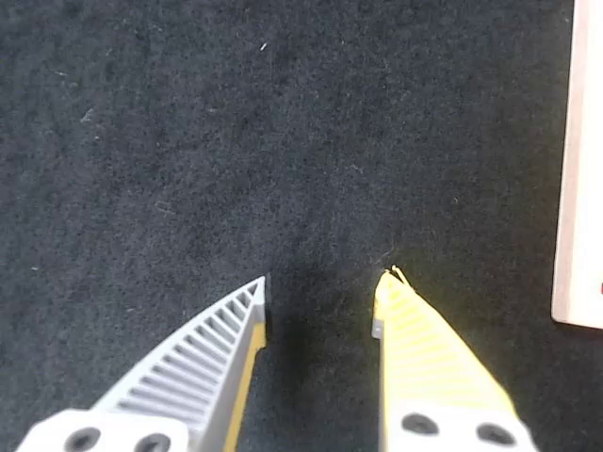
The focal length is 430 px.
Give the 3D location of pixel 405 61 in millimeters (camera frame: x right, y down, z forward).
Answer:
(39, -54, 145)

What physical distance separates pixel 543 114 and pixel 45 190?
0.17m

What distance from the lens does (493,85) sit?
0.14 meters

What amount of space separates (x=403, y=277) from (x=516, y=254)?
37 mm

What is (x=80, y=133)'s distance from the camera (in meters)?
0.14

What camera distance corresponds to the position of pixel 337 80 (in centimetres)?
14.4

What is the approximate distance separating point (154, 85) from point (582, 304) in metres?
0.15

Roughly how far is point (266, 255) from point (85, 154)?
0.224 ft

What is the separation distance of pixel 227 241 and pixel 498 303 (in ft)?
0.29

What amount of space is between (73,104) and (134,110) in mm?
21

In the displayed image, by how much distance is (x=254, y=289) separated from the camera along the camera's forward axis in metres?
0.12

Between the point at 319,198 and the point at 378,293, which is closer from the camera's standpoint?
the point at 378,293

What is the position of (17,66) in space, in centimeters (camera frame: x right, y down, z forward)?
(-9.3, -5.2, 14.5)

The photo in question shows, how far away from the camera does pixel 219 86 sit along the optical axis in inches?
5.67

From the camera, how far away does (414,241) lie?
13.8 cm

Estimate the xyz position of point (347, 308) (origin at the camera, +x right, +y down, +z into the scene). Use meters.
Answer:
(0.018, 0.028, 0.136)

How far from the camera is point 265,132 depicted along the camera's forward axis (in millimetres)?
142

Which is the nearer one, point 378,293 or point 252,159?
point 378,293

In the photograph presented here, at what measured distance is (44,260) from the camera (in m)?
0.14

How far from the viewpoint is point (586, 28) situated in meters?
0.14
